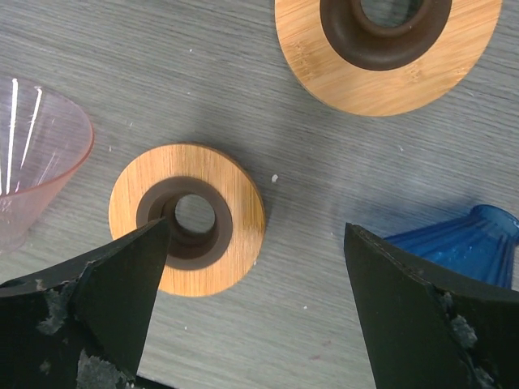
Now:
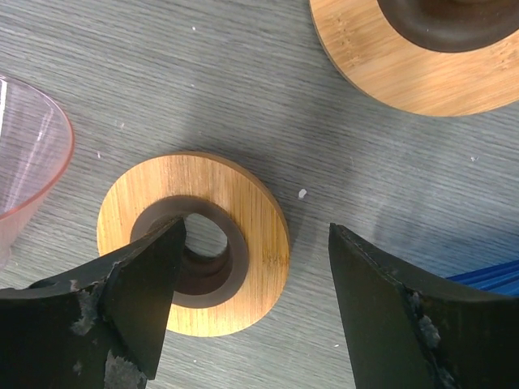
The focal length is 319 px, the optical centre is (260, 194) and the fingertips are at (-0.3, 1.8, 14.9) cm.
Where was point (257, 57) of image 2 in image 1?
[239, 72]
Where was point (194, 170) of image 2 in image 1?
[190, 156]
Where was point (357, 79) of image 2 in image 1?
[312, 89]
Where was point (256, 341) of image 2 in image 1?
[238, 306]
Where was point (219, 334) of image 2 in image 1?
[207, 294]
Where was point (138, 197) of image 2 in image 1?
[144, 178]
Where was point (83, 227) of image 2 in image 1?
[93, 210]
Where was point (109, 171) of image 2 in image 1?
[118, 162]
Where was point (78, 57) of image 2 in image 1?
[97, 70]
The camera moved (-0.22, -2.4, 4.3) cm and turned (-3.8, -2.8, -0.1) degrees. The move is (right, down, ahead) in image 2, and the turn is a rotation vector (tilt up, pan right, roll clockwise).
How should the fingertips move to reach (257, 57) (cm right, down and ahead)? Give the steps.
In image 1: (239, 72)
Lens distortion: small, but the shift is too small to rely on once the turn is undone
Estimated depth ≈ 15.0 cm
Right of the camera = (x − centre x) × depth ÷ focal length = (257 − 260) × 15.0 ÷ 319 = -0.1 cm
Down from the camera = (y − centre y) × depth ÷ focal length = (57 − 194) × 15.0 ÷ 319 = -6.4 cm
From the fingertips = (right, down, depth) − fingertips = (-0.1, -6.4, 15.0) − (-0.3, 1.8, 14.9) = (0.2, -8.2, 0.1) cm
Would closing now pinch that exact spot? no
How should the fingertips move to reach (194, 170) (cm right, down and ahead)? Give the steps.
In image 1: (190, 156)
Lens distortion: small
Corrected for the turn = (190, 156) rotated by (3.8, 2.8, 0.1) degrees = (206, 135)
Parallax in y = 135 − 170 = -35 px
Pixels from centre = 135 − 194 = -59 px
Depth = (focal length × move down − pixels from centre × move ahead) ÷ parallax = (319 × (-2.4) − (-59) × 4.3) ÷ (-35) = (-765.6 − (-253.7)) ÷ (-35) = -511.9 ÷ (-35) = 14.6 cm
Right of the camera = (x − centre x) × depth ÷ focal length = (194 − 260) × 14.6 ÷ 319 = -3.0 cm
Down from the camera = (y − centre y) × depth ÷ focal length = (170 − 194) × 14.6 ÷ 319 = -1.1 cm
From the fingertips = (right, down, depth) − fingertips = (-3.0, -1.1, 14.6) − (-0.3, 1.8, 14.9) = (-2.7, -2.9, -0.3) cm
Would closing now pinch that exact spot? no
